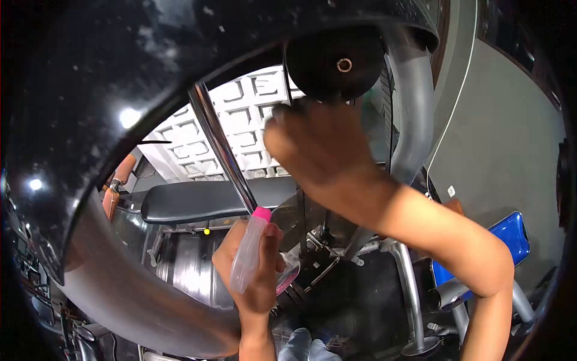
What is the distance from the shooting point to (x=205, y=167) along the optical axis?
151.3 centimetres

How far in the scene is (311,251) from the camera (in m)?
0.733

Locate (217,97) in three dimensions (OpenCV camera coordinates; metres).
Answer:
(-0.441, -0.542, 0.996)

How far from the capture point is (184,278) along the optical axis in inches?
46.54

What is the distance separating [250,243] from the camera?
0.537 ft

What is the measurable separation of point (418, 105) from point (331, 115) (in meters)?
0.307

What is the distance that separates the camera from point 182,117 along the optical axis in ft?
3.577

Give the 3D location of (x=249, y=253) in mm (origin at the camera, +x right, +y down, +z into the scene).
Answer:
(-36, 63, 160)

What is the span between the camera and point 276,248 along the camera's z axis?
167mm

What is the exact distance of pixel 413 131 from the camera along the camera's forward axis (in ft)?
1.071

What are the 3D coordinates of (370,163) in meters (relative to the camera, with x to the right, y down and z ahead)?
(0.063, -0.016, 0.130)

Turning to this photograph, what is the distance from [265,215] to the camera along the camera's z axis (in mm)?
183

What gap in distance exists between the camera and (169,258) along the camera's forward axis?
4.276 ft
